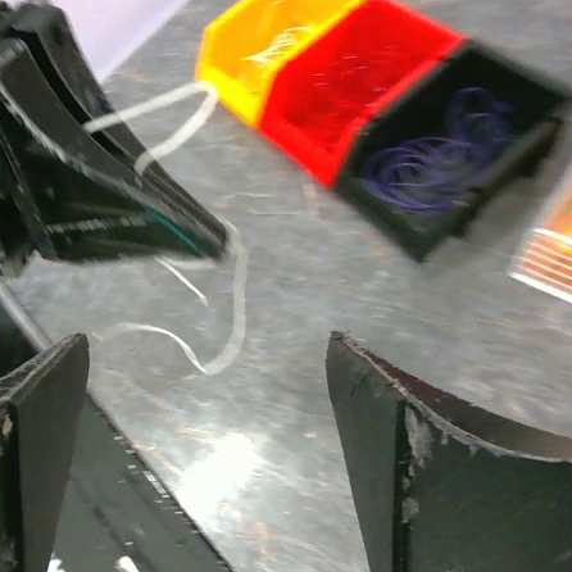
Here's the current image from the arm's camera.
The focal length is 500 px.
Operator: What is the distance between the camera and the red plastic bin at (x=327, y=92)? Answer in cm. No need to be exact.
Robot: 56 centimetres
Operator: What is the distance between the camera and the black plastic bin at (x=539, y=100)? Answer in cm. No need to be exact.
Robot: 43 centimetres
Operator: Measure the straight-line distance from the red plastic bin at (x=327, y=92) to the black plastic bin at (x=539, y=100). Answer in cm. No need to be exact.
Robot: 21 centimetres
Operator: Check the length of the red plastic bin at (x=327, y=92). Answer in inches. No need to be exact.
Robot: 7 inches
